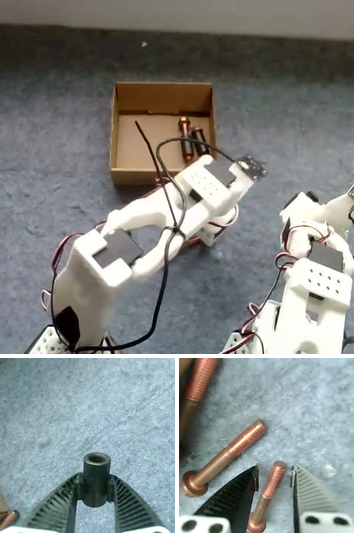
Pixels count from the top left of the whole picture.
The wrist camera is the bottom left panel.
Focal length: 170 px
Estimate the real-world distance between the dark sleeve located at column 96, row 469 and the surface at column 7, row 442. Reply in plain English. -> 167 millimeters
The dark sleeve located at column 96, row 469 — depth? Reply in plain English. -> About 110 millimeters.
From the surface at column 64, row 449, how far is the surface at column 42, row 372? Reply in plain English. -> My estimate is 121 millimeters.
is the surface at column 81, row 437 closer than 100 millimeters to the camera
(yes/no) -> no
